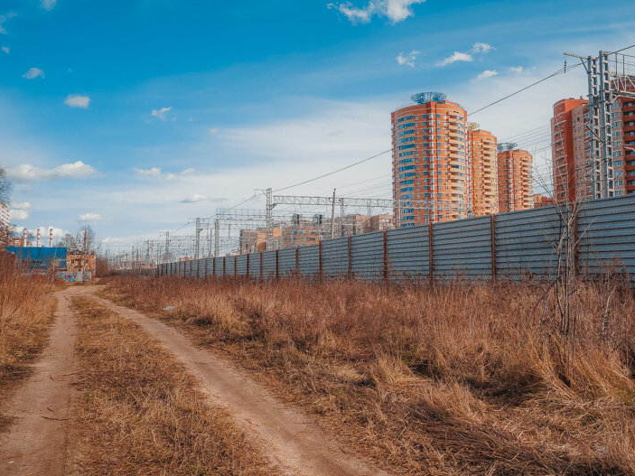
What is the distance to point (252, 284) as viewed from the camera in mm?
16342

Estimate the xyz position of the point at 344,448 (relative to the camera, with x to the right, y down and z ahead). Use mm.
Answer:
(221, 1642, 3477)

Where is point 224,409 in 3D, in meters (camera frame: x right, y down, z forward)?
(-0.90, 1.70, 4.52)

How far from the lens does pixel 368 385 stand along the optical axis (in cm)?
497

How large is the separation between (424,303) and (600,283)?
2.84 meters

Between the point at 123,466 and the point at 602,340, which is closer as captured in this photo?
the point at 123,466

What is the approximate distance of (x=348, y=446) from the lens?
3.50m

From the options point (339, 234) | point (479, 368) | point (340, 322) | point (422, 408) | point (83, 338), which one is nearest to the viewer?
point (422, 408)

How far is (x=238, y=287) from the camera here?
627 inches

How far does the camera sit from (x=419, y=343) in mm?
6219

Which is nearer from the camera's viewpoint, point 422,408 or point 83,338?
point 422,408

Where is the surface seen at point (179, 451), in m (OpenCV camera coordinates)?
(-1.01, 1.58, 3.43)

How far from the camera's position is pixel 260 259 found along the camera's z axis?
29.0 meters

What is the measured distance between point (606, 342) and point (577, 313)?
386 mm

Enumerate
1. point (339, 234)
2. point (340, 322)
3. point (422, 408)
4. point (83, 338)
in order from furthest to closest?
point (339, 234) > point (83, 338) > point (340, 322) > point (422, 408)

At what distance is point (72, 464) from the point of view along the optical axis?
11.1 ft

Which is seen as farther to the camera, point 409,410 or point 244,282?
point 244,282

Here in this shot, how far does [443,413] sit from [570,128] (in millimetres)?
83325

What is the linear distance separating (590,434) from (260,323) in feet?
21.7

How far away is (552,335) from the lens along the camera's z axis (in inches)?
185

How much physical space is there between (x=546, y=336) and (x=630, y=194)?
6152mm

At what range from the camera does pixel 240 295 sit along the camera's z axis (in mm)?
12852

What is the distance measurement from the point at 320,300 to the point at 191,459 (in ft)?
22.5
